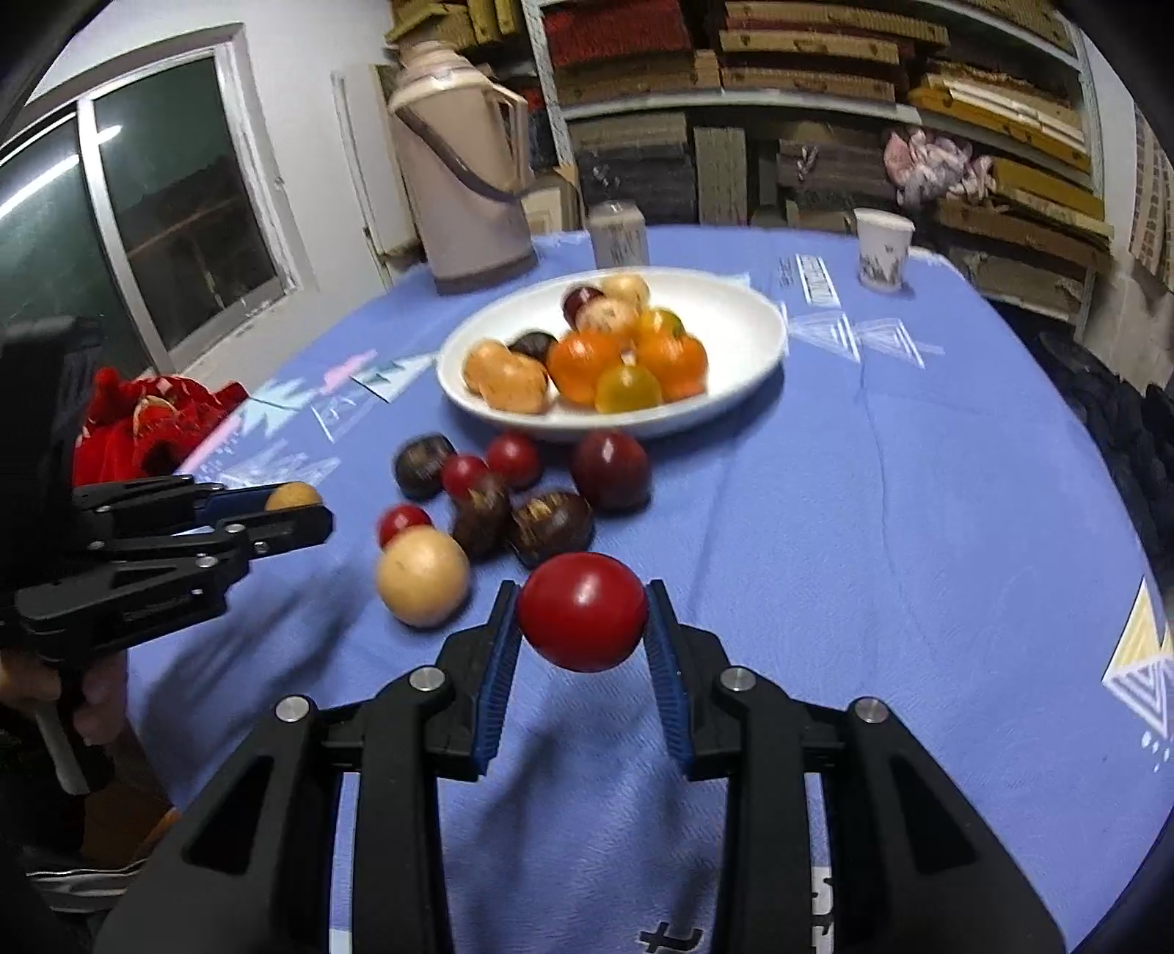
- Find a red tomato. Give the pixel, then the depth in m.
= (582, 622), 0.100 m
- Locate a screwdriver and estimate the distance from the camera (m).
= screwdriver not found
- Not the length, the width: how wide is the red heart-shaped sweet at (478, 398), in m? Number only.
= not in frame
